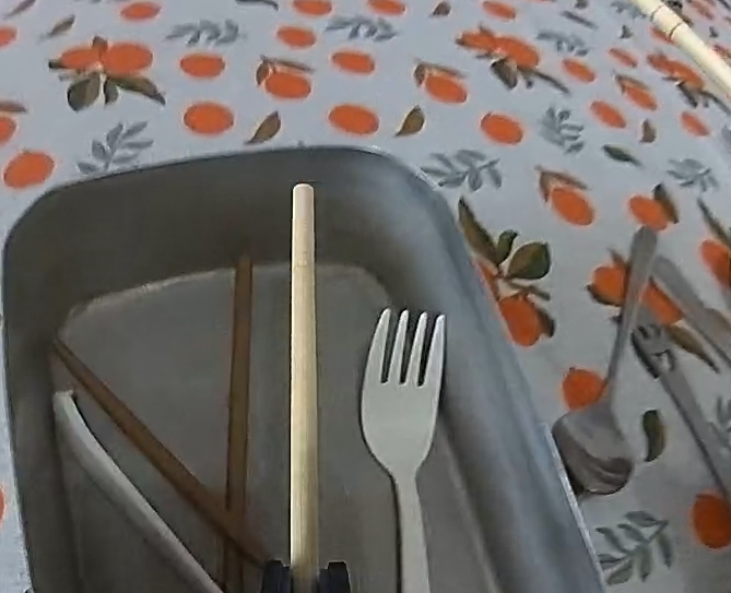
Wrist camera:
estimated depth of the grey divided tray at pixel 510,372: 16.9 cm
estimated depth of the spot at pixel 328,336: 21.8 cm
estimated depth of the spot at pixel 25,256: 16.3 cm
estimated depth of the spot at pixel 60,164: 24.4 cm
estimated depth of the spot at pixel 280,78: 29.7 cm
estimated depth of the spot at pixel 330,21: 33.3 cm
